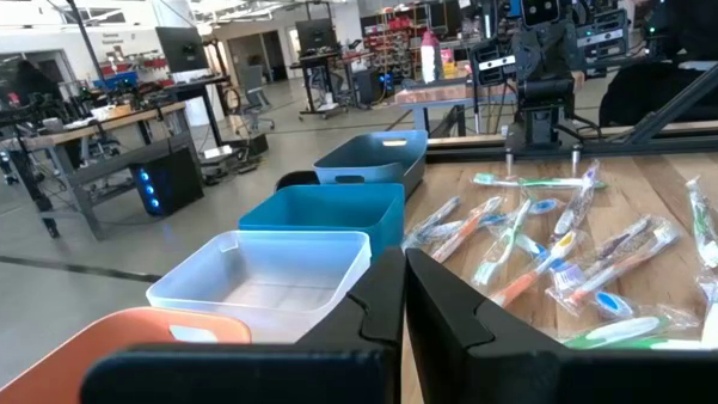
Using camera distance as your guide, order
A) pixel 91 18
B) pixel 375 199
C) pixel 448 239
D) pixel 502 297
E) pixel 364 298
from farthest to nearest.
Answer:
pixel 91 18, pixel 375 199, pixel 448 239, pixel 502 297, pixel 364 298

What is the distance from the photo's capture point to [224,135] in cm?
501.7

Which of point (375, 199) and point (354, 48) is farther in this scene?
point (354, 48)

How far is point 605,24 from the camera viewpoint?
47.3cm

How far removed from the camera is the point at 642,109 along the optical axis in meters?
1.78

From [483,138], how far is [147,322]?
724 millimetres

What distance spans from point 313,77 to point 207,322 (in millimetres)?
5289

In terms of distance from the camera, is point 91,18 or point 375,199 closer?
point 375,199

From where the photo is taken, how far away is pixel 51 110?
319.2cm

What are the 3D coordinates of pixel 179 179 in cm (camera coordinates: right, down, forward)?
(-161.2, -19.9, 351.0)

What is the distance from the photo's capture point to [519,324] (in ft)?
0.21

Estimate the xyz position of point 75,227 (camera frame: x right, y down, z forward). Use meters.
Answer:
(-2.574, 0.234, 3.539)

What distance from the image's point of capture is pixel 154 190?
330.8 centimetres

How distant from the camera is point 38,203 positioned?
3298mm

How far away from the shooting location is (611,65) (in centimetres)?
48.1

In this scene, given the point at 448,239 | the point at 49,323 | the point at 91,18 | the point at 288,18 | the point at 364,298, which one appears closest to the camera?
the point at 364,298

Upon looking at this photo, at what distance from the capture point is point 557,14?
497 millimetres

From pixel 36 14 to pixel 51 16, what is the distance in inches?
5.80

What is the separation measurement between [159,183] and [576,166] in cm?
340.7

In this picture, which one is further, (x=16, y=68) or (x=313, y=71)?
(x=313, y=71)

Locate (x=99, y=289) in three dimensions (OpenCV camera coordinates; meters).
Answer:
(-1.584, 0.537, 2.375)

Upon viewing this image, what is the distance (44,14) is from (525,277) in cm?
559.5

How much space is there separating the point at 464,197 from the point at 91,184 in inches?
155.26
